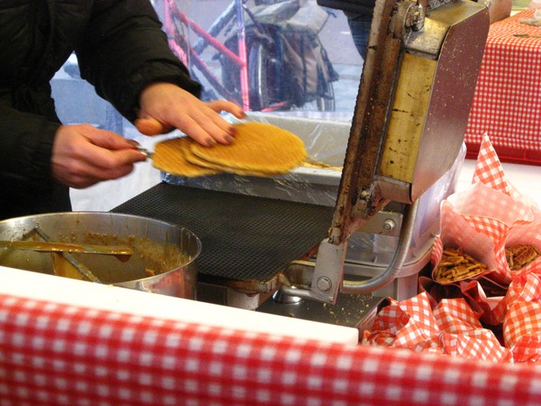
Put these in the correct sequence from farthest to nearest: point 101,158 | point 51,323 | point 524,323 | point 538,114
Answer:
point 538,114
point 524,323
point 101,158
point 51,323

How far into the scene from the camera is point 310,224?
1.23 m

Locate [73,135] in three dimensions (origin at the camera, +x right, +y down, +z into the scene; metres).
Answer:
(-0.28, -0.09, 1.03)

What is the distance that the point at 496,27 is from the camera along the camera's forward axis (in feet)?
8.95

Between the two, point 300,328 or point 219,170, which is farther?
point 219,170

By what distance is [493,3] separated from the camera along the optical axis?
294 centimetres

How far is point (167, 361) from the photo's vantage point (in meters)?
0.54

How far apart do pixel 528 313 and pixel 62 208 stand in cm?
91

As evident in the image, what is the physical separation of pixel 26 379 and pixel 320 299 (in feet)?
1.61

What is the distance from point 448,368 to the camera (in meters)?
0.49

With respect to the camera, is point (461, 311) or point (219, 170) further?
point (461, 311)

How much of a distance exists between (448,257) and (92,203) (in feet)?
5.86

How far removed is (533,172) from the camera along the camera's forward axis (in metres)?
2.18

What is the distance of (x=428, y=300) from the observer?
1.26 m

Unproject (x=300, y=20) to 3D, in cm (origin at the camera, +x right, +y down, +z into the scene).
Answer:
(11, -64, 259)

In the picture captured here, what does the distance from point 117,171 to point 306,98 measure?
65.4 inches

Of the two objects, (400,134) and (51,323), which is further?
(400,134)

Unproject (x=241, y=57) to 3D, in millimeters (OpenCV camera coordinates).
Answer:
(-102, -509, 2557)

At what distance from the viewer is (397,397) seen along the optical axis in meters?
0.49

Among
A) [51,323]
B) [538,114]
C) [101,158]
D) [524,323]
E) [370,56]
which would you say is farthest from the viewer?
[538,114]

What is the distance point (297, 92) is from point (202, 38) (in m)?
0.38

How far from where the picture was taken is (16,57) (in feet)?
4.21

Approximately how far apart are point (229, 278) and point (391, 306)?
1.26 ft
